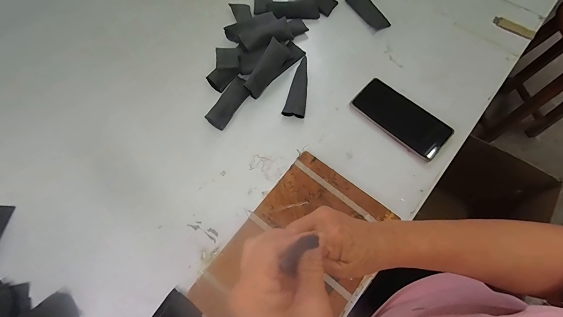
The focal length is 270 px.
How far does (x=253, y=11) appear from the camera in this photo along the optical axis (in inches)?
22.10

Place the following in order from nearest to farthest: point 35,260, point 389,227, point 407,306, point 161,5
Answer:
point 389,227
point 407,306
point 35,260
point 161,5

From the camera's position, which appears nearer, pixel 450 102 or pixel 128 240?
pixel 128 240

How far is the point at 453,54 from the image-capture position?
54.0 cm

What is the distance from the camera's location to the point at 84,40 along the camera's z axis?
563 mm

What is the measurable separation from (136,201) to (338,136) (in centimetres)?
34.8

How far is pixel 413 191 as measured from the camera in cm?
42.4

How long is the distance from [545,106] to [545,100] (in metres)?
0.23

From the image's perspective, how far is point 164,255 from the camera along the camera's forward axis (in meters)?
0.40

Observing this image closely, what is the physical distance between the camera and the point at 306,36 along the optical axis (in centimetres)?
54.2

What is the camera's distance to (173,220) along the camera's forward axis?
422 mm

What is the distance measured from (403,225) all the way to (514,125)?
4.337ft

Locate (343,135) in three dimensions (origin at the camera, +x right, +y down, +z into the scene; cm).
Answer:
(10.5, -3.9, 45.5)

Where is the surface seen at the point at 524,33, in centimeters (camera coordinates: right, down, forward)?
(46.5, -23.9, 51.6)

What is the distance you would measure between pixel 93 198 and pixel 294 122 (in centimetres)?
35.0

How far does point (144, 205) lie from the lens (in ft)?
1.42

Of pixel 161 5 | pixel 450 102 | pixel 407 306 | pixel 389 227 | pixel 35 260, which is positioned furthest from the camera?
pixel 161 5

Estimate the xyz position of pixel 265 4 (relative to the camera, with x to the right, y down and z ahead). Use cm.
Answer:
(-3.4, -32.0, 55.9)

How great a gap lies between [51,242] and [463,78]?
76.7 cm

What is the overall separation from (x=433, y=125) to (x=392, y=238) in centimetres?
27.0

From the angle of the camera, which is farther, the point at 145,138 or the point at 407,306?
the point at 145,138

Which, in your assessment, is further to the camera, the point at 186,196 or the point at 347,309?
the point at 186,196

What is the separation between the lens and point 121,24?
0.57 metres
